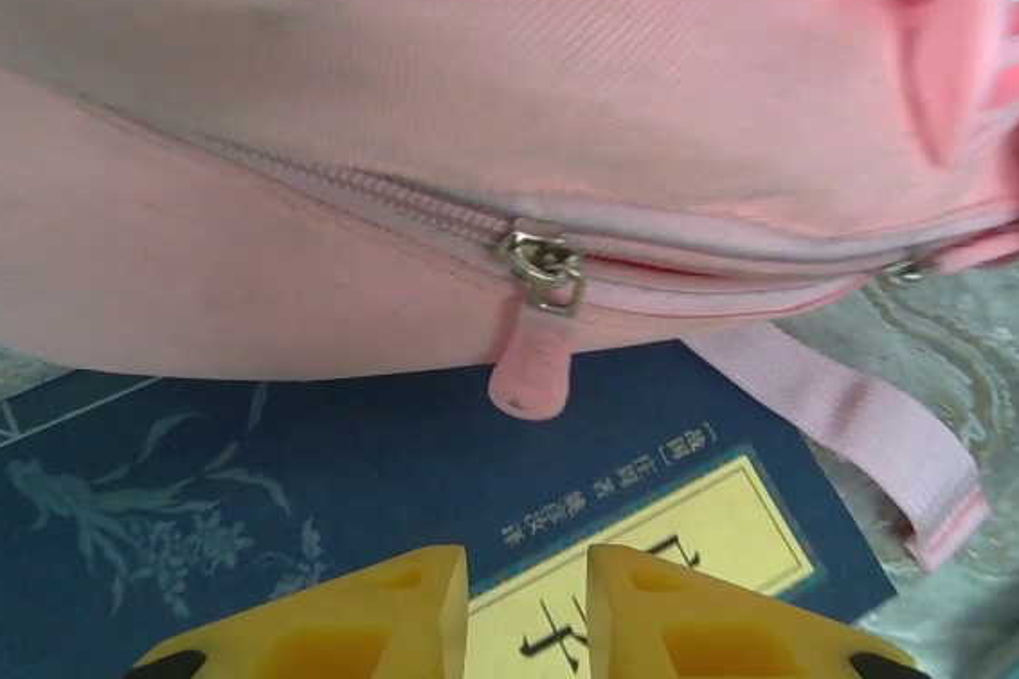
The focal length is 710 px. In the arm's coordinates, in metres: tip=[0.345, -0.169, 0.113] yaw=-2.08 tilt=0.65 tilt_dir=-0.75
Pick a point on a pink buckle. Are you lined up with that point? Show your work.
Pink buckle: pixel (989, 22)
Spot straight below the gripper: (473, 529)
Offset right in the image ≈ 0.066 m
Offset up in the image ≈ 0.078 m
Image right, in the arm's axes = (cos(yaw), sin(yaw)) = (cos(-2.08), sin(-2.08)) = (-0.487, -0.873)
Image up, in the arm's axes = (-sin(yaw), cos(yaw)) = (0.873, -0.487)
Move = offset right × image right + offset up × image up = 0.066 × (-0.487, -0.873) + 0.078 × (0.873, -0.487) = (0.036, -0.096) m
New position = tip + move = (0.345, -0.169) + (0.036, -0.096) = (0.381, -0.265) m
Distance to move = √(0.036² + (-0.096)²) = 0.103 m
Lined up (within 0.02 m)? 0.103 ≥ 0.02, so no
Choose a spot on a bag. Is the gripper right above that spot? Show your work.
Bag: pixel (281, 130)
Spot straight below the gripper: (473, 529)
Offset right in the image ≈ -0.034 m
Offset up in the image ≈ 0.061 m
Image right, in the arm's axes = (cos(yaw), sin(yaw)) = (cos(-2.08), sin(-2.08)) = (-0.487, -0.873)
Image up, in the arm's axes = (-sin(yaw), cos(yaw)) = (0.873, -0.487)
Move = offset right × image right + offset up × image up = -0.034 × (-0.487, -0.873) + 0.061 × (0.873, -0.487) = (0.070, 0.000) m
New position = tip + move = (0.345, -0.169) + (0.070, 0.000) = (0.415, -0.169) m
Distance to move = √(0.070² + 0.000²) = 0.070 m
Lined up (within 0.02 m)? 0.070 ≥ 0.02, so no
